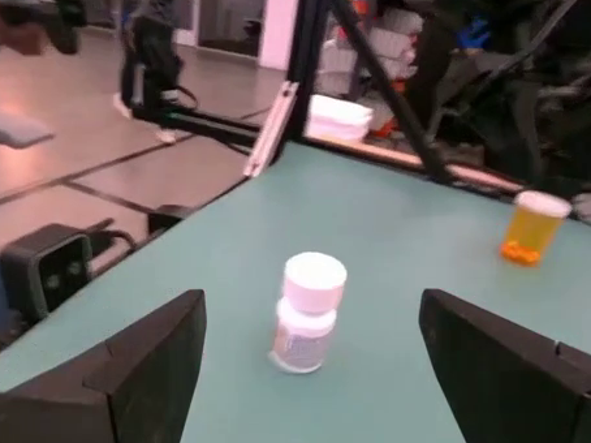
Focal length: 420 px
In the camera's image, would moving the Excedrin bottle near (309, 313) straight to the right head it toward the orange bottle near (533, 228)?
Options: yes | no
yes
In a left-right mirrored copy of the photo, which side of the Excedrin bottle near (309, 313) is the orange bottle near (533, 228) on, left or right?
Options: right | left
left
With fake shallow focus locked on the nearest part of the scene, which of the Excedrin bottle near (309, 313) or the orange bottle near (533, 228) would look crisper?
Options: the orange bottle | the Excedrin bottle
the Excedrin bottle
